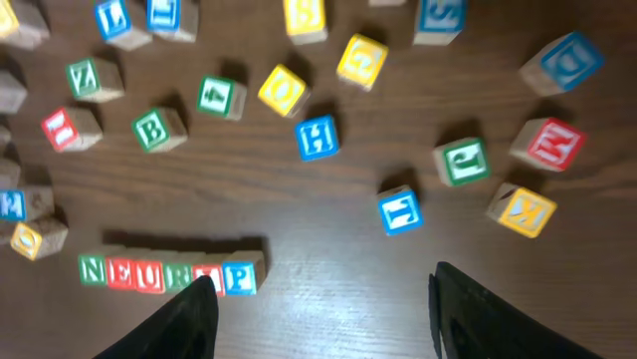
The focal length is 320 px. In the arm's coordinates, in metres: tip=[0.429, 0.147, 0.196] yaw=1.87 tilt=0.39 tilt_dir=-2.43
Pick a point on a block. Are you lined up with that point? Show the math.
Block: pixel (569, 60)
Going straight down, the gripper lands at: (352, 199)
Offset right in the image ≈ 0.154 m
Offset up in the image ≈ 0.108 m
Image right, in the arm's axes = (cos(yaw), sin(yaw)) = (cos(1.87), sin(1.87)) = (-0.295, 0.956)
Image up, in the arm's axes = (-sin(yaw), cos(yaw)) = (-0.956, -0.295)
Move = offset right × image right + offset up × image up = 0.154 × (-0.295, 0.956) + 0.108 × (-0.956, -0.295) = (-0.149, 0.115) m
Goal = tip + move = (0.429, 0.147) + (-0.149, 0.115) = (0.280, 0.262) m
Length of the move = √((-0.149)² + 0.115²) = 0.188 m
Lined up (within 0.02 m)? 0.188 ≥ 0.02, so no
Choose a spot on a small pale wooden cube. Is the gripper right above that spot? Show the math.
Small pale wooden cube: pixel (38, 238)
Going straight down, the gripper lands at: (352, 199)
Offset right in the image ≈ -0.309 m
Offset up in the image ≈ -0.045 m
Image right, in the arm's axes = (cos(yaw), sin(yaw)) = (cos(1.87), sin(1.87)) = (-0.295, 0.956)
Image up, in the arm's axes = (-sin(yaw), cos(yaw)) = (-0.956, -0.295)
Move = offset right × image right + offset up × image up = -0.309 × (-0.295, 0.956) + (-0.045) × (-0.956, -0.295) = (0.134, -0.282) m
Goal = tip + move = (0.429, 0.147) + (0.134, -0.282) = (0.563, -0.135) m
Length of the move = √(0.134² + (-0.282)²) = 0.312 m
Lined up (within 0.02 m)? 0.312 ≥ 0.02, so no
